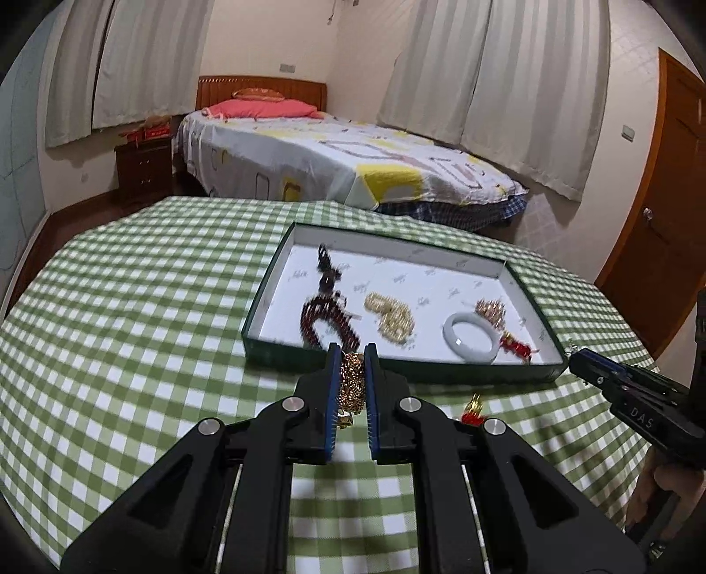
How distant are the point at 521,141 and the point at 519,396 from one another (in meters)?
1.646

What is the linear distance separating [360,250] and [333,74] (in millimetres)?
2830

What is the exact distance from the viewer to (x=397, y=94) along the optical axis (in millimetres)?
1754

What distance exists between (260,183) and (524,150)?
147.7cm

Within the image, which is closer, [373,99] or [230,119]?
[230,119]

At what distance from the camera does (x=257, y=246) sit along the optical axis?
35.5 centimetres

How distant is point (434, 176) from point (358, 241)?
1.591 ft

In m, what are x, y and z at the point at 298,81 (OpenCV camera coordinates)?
(-0.542, -2.007, 2.104)

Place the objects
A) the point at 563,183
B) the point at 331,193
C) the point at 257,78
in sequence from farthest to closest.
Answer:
the point at 257,78
the point at 563,183
the point at 331,193

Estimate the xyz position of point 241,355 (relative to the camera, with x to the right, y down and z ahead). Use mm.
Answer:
(-96, 61, 215)

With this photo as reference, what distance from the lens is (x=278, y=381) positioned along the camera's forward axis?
0.203 metres

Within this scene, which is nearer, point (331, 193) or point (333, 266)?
point (333, 266)

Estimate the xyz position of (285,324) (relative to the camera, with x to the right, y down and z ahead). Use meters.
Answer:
(-0.064, 0.038, 0.251)

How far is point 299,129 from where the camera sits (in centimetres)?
101.6

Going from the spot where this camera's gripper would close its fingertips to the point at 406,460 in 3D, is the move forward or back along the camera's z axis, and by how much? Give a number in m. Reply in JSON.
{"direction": "back", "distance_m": 0.069}

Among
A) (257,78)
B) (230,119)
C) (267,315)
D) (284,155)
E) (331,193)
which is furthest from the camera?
(257,78)

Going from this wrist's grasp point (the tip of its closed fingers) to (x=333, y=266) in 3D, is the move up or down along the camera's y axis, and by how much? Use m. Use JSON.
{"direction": "up", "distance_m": 0.058}

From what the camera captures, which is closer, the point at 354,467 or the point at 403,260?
the point at 354,467

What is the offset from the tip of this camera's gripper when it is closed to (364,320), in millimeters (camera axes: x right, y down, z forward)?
(12, 1, 145)

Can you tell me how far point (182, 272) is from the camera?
0.929ft

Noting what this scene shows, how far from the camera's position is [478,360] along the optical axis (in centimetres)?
24.9

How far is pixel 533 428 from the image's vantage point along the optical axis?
0.191 meters

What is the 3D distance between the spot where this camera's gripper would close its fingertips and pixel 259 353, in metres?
0.102

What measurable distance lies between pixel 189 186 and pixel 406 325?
2.176 m

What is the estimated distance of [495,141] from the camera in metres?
1.392

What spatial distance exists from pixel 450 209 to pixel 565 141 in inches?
42.60

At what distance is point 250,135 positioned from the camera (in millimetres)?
836
